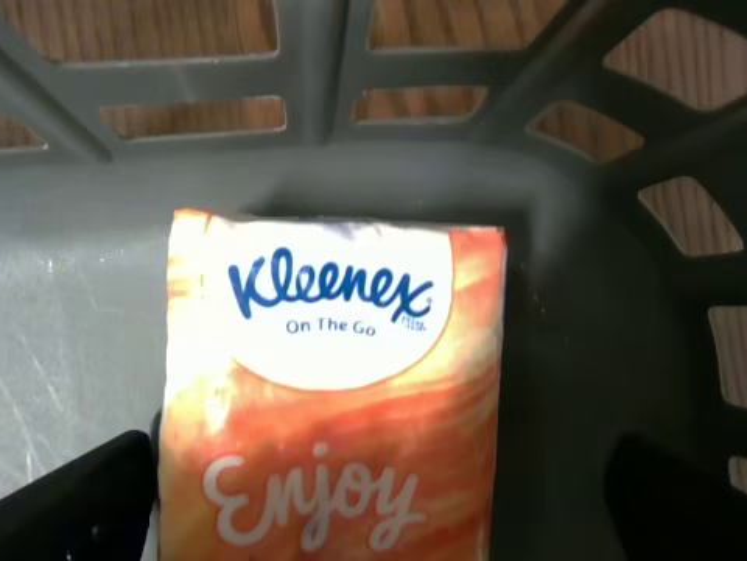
Q: I'm trying to aim at the orange-and-white Kleenex tissue pack at 330,412 — tell me the sideways and up/down shift. Measure in cm. Just the number. Positive means left and up.
A: (0.6, 2.4)
Q: From this vantage point, how far off is the orange-and-white Kleenex tissue pack at 330,412, in cm? Just the number.
A: 7.2
